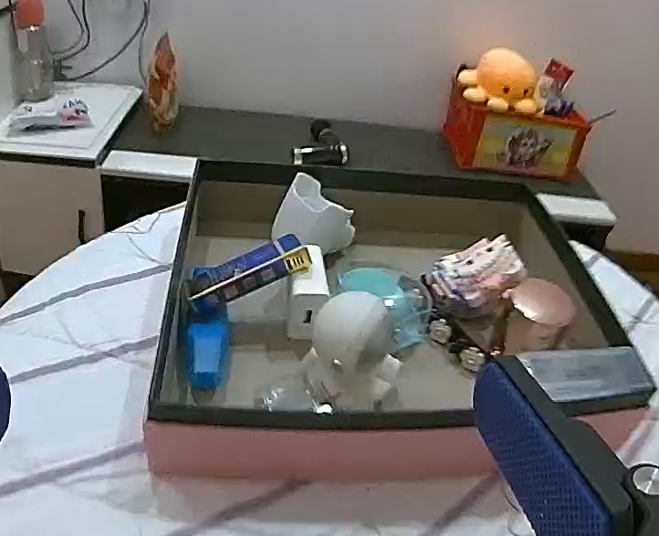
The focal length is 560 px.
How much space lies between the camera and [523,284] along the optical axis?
35.2 cm

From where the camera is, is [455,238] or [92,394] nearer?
[92,394]

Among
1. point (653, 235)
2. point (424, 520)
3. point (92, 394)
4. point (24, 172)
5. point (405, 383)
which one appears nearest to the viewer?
point (424, 520)

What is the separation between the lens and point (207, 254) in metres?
0.42

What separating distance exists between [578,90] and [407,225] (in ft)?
4.05

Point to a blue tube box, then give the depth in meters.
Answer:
(251,269), 0.343 meters

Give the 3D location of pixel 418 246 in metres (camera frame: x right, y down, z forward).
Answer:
(0.074, -0.017, 0.464)

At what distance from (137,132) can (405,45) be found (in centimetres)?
69.8

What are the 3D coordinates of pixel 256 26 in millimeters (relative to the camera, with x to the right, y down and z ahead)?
(-167, -587, 1280)

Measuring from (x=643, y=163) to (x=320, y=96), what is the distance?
105.2 cm

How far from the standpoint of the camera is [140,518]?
0.25 meters

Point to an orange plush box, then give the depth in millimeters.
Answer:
(509,123), 1238 millimeters

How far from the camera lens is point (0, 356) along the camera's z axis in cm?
30.1

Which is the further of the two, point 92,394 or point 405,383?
point 405,383

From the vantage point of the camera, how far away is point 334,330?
0.29m

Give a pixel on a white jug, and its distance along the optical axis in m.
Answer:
(313, 215), 0.393 m

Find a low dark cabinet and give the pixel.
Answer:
[386,151]

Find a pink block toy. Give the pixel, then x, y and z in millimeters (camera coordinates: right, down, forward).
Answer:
(477,274), at (97, 6, 360)

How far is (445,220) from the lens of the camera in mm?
468

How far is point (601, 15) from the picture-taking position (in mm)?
1290

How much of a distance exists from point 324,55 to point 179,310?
45.68 inches

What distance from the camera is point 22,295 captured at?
35.5 centimetres
